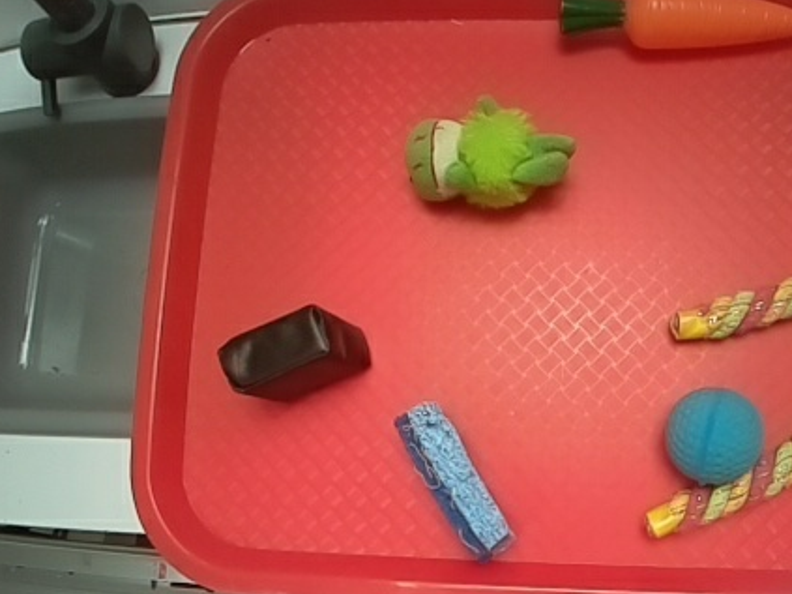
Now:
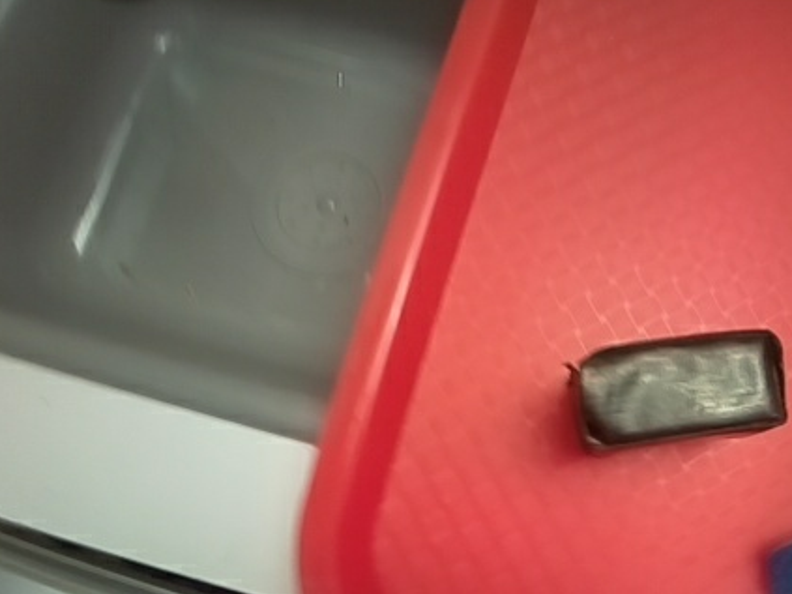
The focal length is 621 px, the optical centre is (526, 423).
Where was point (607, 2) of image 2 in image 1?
[253, 128]
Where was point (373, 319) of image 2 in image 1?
[146, 357]
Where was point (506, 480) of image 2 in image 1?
[249, 430]
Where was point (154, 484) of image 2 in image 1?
[68, 482]
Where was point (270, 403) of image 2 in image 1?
[117, 420]
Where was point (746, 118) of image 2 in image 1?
[349, 171]
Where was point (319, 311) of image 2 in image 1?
[132, 361]
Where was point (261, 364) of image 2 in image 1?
[108, 399]
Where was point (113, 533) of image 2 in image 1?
[53, 515]
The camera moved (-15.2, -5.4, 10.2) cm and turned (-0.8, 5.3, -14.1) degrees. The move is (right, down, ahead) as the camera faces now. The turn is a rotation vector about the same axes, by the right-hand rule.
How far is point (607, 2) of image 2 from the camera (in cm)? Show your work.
Match in image 1: (253, 128)
Lens distortion: too large to triangulate
Depth ≈ 19.2 cm
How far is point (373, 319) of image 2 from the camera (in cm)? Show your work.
Match in image 1: (146, 357)
Lens distortion: too large to triangulate
Depth ≈ 16.9 cm
